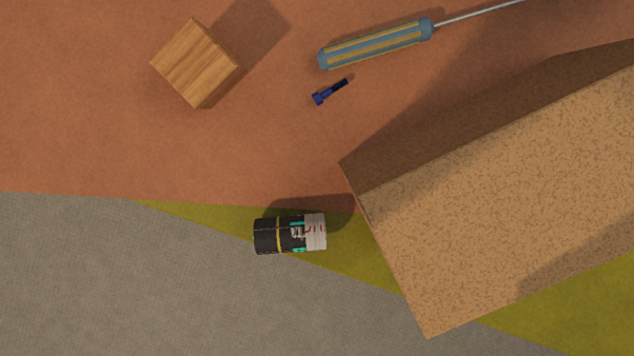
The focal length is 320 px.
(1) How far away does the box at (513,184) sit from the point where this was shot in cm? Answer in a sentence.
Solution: By my estimate, the box at (513,184) is 14 centimeters from the camera.
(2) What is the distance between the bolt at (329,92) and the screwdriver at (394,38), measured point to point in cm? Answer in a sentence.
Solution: Measured point to point, the bolt at (329,92) and the screwdriver at (394,38) are 5 centimeters apart.
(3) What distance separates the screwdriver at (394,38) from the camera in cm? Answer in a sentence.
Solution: The screwdriver at (394,38) has a depth from the camera of 21 centimeters.
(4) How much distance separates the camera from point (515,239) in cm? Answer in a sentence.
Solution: In camera coordinates, point (515,239) has a depth of 15 centimeters.
